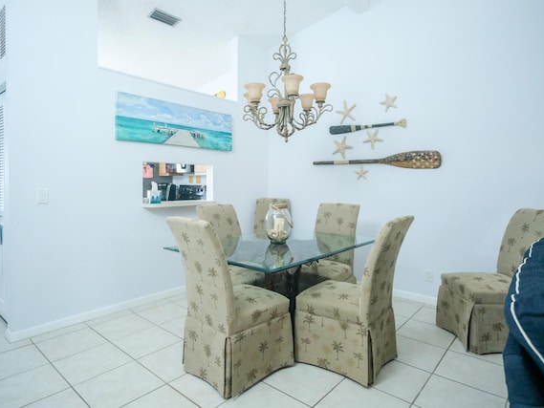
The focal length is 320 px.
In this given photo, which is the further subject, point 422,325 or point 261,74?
point 261,74

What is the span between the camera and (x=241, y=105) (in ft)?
13.4

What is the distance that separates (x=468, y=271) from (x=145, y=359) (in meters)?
2.74

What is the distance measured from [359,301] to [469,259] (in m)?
1.58

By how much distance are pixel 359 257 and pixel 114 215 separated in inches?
102

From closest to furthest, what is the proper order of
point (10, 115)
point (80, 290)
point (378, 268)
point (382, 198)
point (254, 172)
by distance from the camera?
point (378, 268)
point (10, 115)
point (80, 290)
point (382, 198)
point (254, 172)

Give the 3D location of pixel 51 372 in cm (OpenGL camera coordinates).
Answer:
(-139, -106, -199)

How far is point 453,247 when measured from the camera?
2982mm

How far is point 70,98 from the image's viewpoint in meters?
2.62

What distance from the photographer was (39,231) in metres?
2.49

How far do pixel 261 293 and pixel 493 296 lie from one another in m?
1.57

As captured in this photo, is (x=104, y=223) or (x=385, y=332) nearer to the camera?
(x=385, y=332)

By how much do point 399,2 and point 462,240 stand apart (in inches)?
94.0

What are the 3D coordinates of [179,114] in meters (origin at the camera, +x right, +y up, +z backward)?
(-0.98, 0.95, -3.38)

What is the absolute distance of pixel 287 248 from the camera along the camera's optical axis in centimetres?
228

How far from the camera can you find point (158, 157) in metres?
3.24

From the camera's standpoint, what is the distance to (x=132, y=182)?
3044 mm

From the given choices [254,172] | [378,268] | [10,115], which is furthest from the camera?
[254,172]

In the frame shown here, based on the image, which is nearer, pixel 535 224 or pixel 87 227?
pixel 535 224

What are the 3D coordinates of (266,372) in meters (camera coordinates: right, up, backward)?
(-0.04, -1.01, -1.93)

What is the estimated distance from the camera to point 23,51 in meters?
2.36

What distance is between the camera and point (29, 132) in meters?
2.41

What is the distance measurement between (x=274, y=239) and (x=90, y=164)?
1741mm
